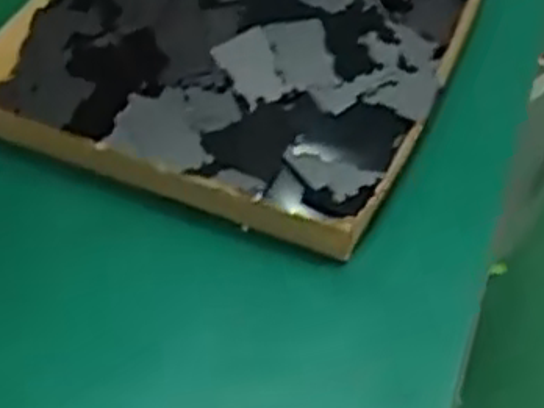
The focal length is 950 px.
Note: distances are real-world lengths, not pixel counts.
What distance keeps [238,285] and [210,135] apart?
9.3 centimetres

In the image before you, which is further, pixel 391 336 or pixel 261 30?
pixel 261 30

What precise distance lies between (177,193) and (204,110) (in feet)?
0.20

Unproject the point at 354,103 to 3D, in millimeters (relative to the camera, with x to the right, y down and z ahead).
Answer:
(46, -57, 538)

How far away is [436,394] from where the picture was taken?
44.8cm

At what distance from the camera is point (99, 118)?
0.54 metres

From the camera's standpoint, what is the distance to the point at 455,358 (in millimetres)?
467

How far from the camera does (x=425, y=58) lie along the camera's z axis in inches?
22.84

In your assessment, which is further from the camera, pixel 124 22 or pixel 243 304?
pixel 124 22

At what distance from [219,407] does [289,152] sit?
150 millimetres

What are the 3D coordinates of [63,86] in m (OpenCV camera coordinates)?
(-0.121, -0.068, 0.540)

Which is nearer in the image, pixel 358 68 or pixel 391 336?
pixel 391 336

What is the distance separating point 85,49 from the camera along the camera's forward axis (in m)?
0.57

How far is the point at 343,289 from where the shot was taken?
48.5cm

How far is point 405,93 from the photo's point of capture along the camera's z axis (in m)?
0.55

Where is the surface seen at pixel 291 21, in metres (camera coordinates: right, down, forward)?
(0.011, -0.108, 0.559)

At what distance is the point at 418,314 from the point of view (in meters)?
0.48

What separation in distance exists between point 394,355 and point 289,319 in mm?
54

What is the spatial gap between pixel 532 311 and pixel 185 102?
40.73 inches

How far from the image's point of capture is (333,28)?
0.57 metres

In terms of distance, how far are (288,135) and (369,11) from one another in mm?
120
